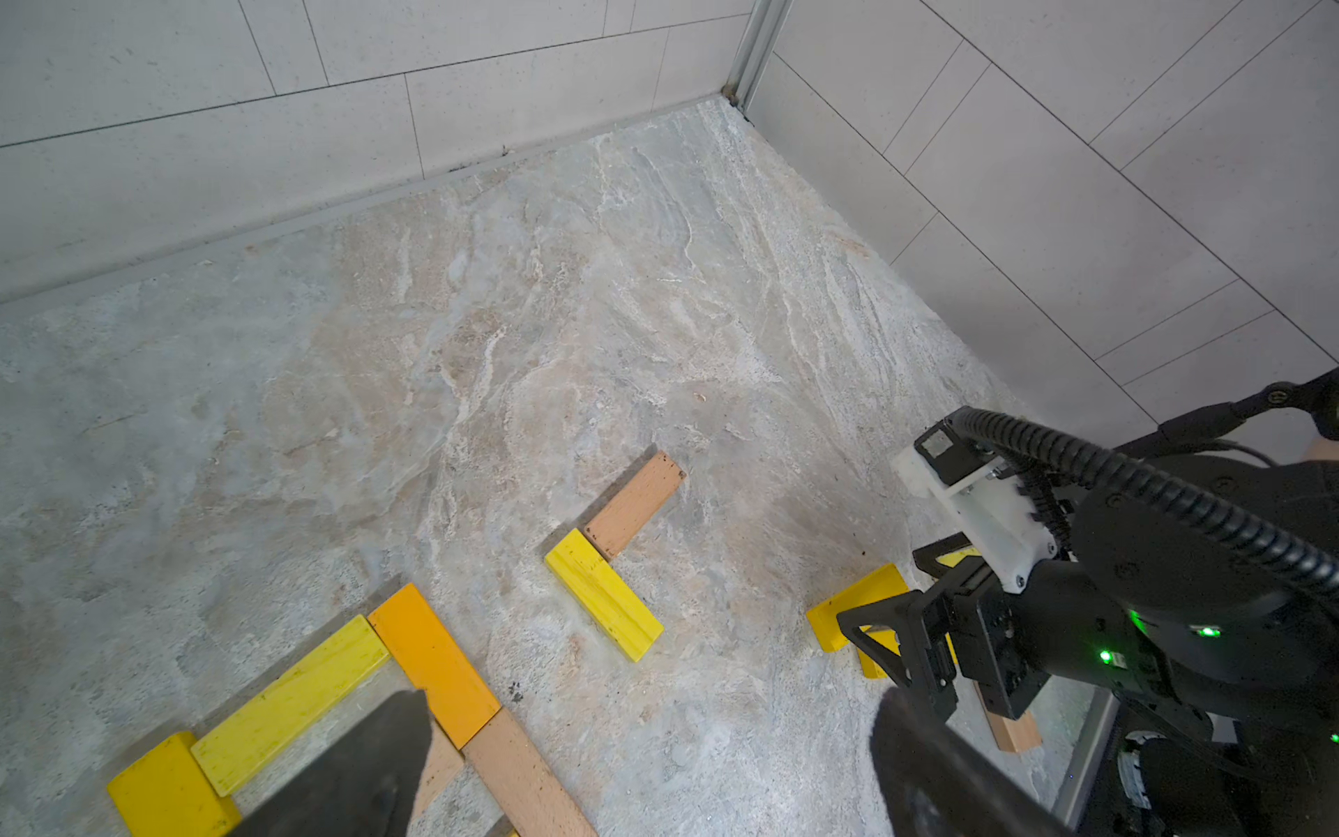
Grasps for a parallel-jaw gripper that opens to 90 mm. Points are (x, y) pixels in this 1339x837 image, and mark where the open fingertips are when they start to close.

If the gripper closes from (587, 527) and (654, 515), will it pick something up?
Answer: No

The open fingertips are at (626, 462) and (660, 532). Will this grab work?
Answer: Yes

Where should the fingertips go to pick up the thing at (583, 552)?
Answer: [[597, 494], [646, 548]]

